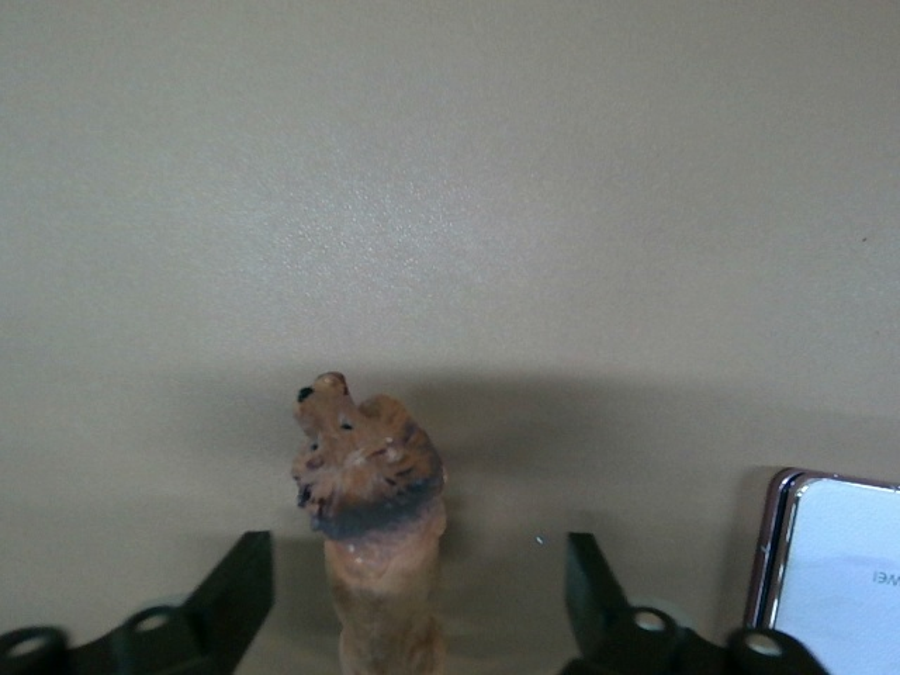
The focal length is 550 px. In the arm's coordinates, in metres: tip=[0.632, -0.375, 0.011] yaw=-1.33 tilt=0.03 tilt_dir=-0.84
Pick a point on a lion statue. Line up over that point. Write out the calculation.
Lion statue: pixel (371, 529)
Spot straight below the gripper: (420, 549)
Error right in the picture ≈ -0.008 m
Error up in the picture ≈ 0.025 m
Picture right, in the arm's axes = (cos(yaw), sin(yaw)) = (cos(-1.33), sin(-1.33)) = (0.238, -0.971)
Picture up, in the arm's axes = (-sin(yaw), cos(yaw)) = (0.971, 0.238)
Move = error right × picture right + error up × picture up = -0.008 × (0.238, -0.971) + 0.025 × (0.971, 0.238) = (0.022, 0.014) m
Goal = tip + move = (0.632, -0.375) + (0.022, 0.014) = (0.654, -0.361) m
Length of the move = √(0.022² + 0.014²) = 0.026 m
Lined up before moving (within 0.02 m)? 0.026 ≥ 0.02, so no
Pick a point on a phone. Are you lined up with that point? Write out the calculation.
Phone: pixel (828, 575)
Spot straight below the gripper: (420, 549)
Error right in the picture ≈ 0.137 m
Error up in the picture ≈ -0.020 m
Picture right, in the arm's axes = (cos(yaw), sin(yaw)) = (cos(-1.33), sin(-1.33)) = (0.238, -0.971)
Picture up, in the arm's axes = (-sin(yaw), cos(yaw)) = (0.971, 0.238)
Move = error right × picture right + error up × picture up = 0.137 × (0.238, -0.971) + (-0.020) × (0.971, 0.238) = (0.013, -0.138) m
Goal = tip + move = (0.632, -0.375) + (0.013, -0.138) = (0.645, -0.513) m
Length of the move = √(0.013² + (-0.138)²) = 0.139 m
Lined up (within 0.02 m)? 0.139 ≥ 0.02, so no
